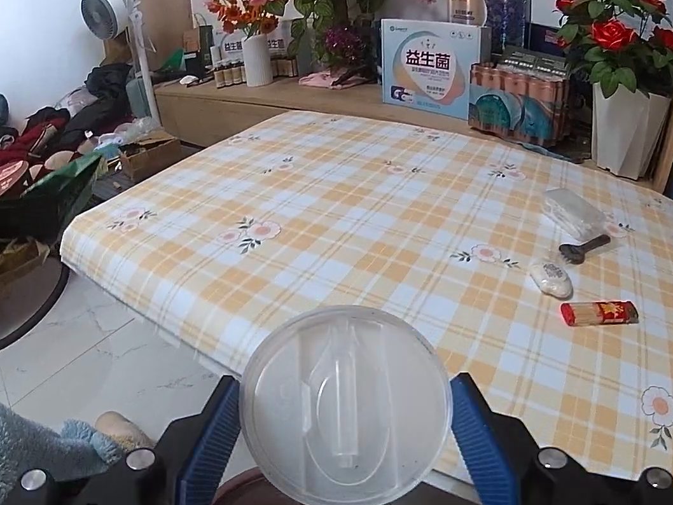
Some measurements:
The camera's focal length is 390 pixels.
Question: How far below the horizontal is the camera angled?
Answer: 36 degrees

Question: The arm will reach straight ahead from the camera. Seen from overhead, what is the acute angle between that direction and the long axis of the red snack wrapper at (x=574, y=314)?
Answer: 84 degrees

